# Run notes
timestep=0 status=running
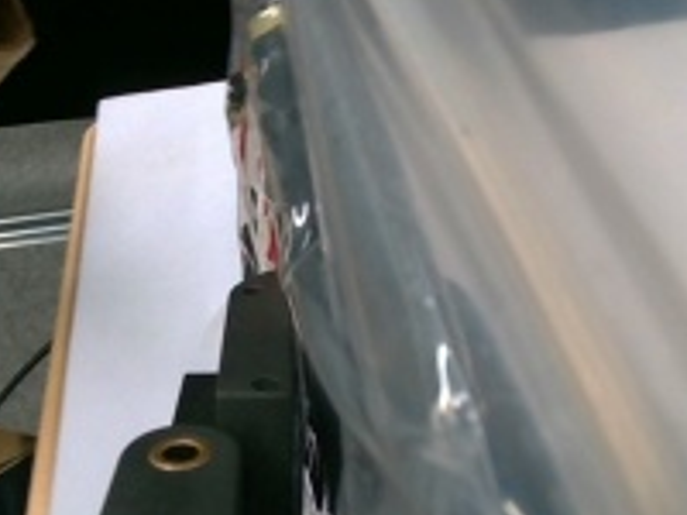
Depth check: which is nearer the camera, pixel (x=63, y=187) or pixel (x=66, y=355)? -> Pixel (x=66, y=355)
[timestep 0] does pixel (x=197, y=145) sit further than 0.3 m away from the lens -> Yep
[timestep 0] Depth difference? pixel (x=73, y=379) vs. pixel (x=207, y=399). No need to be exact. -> ~0.24 m
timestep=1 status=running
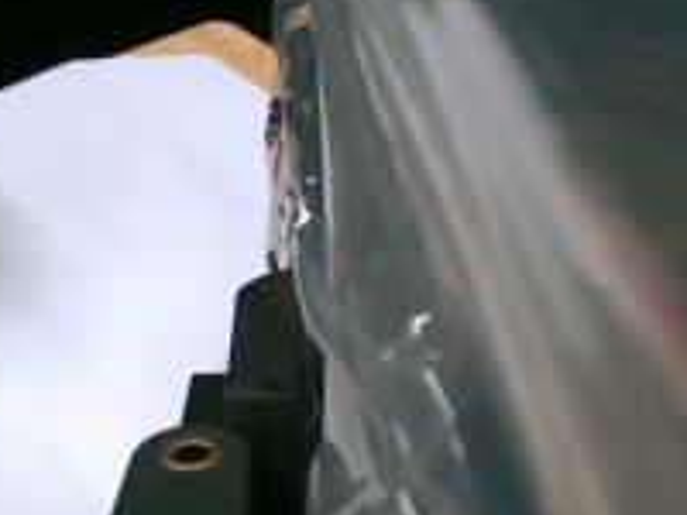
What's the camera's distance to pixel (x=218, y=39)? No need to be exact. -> ~0.75 m
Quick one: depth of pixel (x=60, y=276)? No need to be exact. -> ~0.49 m
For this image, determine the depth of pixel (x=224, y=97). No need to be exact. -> ~0.67 m
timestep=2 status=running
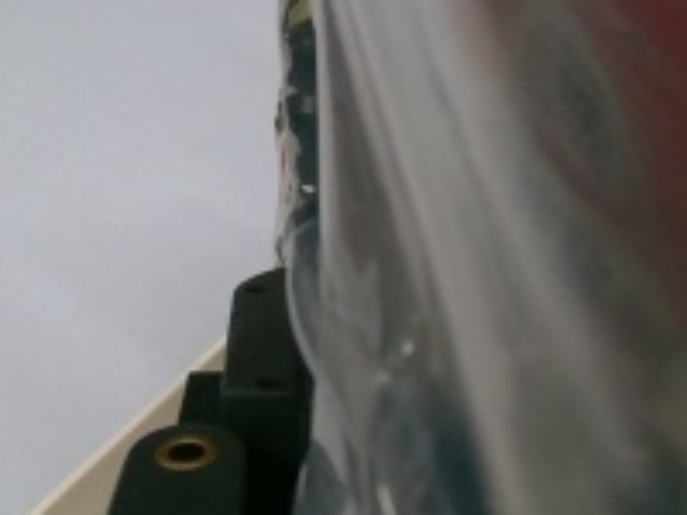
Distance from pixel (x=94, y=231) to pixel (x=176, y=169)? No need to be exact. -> ~0.05 m
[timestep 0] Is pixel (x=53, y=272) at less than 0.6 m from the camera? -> Nope
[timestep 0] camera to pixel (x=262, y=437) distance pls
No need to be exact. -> ~0.08 m
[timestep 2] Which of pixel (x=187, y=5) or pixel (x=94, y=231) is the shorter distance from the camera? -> Pixel (x=94, y=231)
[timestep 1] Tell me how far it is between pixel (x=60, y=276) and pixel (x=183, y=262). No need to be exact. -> ~0.08 m
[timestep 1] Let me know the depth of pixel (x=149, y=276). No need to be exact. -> ~0.50 m
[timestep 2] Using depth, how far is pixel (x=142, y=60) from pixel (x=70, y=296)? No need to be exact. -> ~0.16 m
